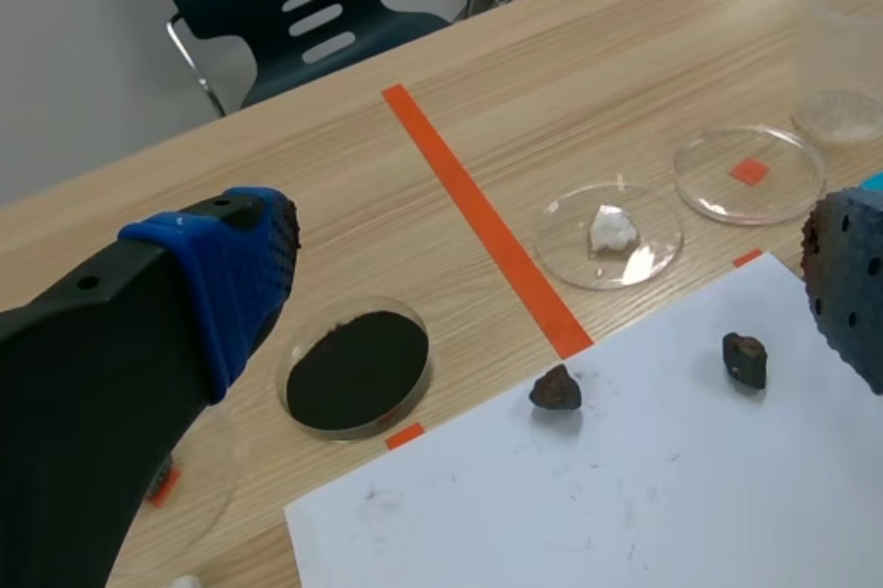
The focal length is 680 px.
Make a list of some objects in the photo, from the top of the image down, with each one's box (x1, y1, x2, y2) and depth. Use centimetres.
petri dish: [674, 125, 825, 225]; 43.4 cm
petri dish: [535, 182, 684, 290]; 42.2 cm
white rock: [588, 206, 638, 255]; 40.3 cm
black powder: [286, 310, 429, 430]; 37.8 cm
dark rock: [722, 333, 768, 389]; 32.0 cm
dark rock: [530, 365, 581, 411]; 33.2 cm
petri dish: [115, 408, 243, 576]; 35.7 cm

